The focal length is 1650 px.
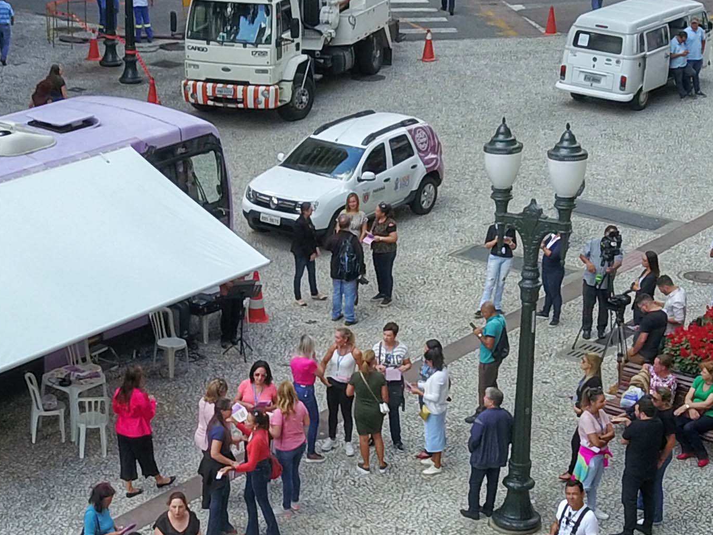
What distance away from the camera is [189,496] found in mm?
16914

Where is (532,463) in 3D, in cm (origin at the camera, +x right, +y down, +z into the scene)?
(188, 210, 1780)

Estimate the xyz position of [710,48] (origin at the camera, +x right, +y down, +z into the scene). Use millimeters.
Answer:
(7649, -4734, 36510)

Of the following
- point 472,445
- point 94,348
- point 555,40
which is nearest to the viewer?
point 472,445

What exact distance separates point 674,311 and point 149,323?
630 cm

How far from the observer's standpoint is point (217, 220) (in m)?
20.4

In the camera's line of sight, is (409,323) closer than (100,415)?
No

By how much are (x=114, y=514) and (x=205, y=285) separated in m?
3.40

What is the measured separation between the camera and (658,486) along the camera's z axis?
16154 mm

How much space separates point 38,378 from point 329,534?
4.45 metres

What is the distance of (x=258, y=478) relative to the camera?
51.2ft

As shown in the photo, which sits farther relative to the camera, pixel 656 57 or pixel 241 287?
pixel 656 57

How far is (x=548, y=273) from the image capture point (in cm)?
2120

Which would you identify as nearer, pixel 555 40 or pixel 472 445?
pixel 472 445

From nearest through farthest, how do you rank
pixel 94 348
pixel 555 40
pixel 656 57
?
pixel 94 348 < pixel 656 57 < pixel 555 40

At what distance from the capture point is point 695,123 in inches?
1220

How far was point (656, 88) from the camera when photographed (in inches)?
1279

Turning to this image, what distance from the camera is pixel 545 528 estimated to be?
16318mm

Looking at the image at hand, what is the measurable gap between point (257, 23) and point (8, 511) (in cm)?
1493

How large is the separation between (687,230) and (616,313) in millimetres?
4782

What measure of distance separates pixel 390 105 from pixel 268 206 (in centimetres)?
834

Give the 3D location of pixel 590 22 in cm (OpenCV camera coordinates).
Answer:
(438, -458, 3143)

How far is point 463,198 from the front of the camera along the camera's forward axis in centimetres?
2647
